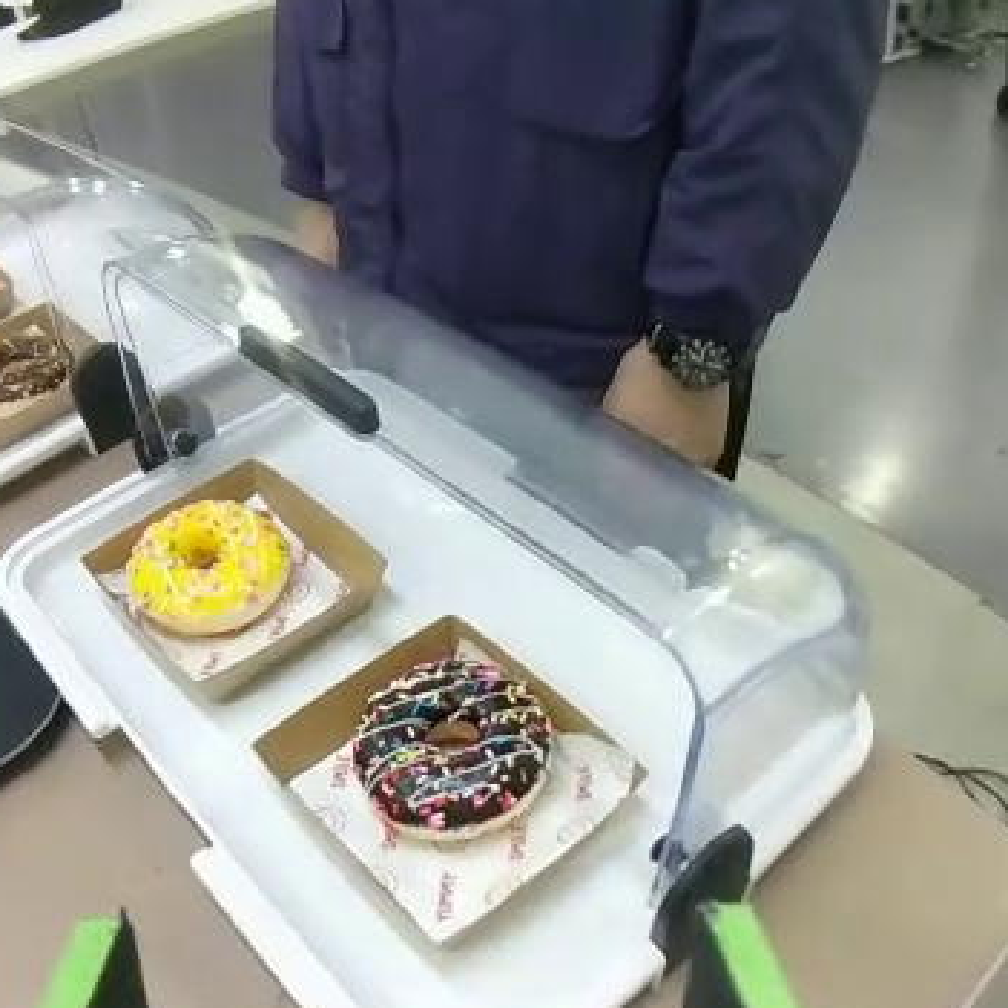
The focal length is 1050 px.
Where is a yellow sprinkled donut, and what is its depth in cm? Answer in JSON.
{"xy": [211, 564], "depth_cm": 58.9}
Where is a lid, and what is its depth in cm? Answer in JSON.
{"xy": [733, 593], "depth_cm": 33.5}
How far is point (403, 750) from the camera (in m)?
0.463
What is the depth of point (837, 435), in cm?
178.5
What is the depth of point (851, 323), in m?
2.009
